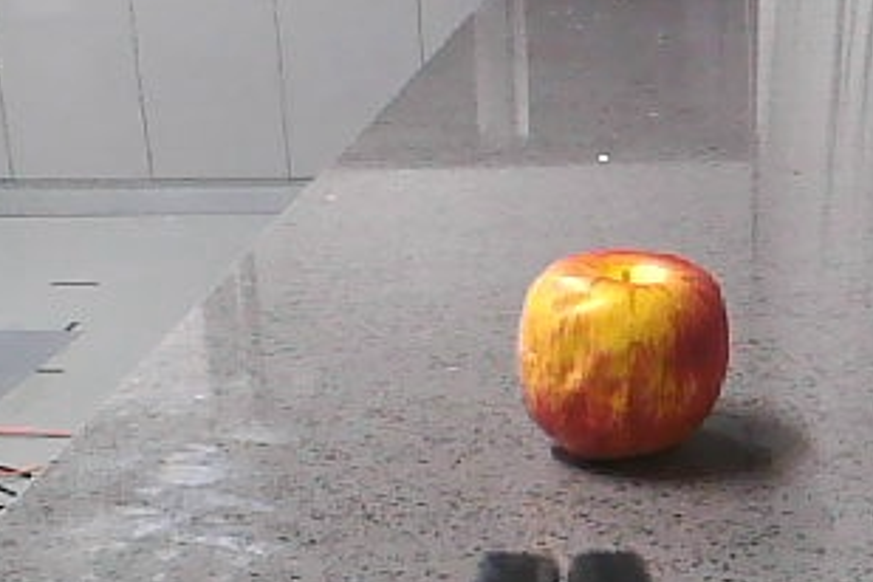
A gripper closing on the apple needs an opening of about sixty-nine millimetres.
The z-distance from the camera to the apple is four hundred thirty-seven millimetres.
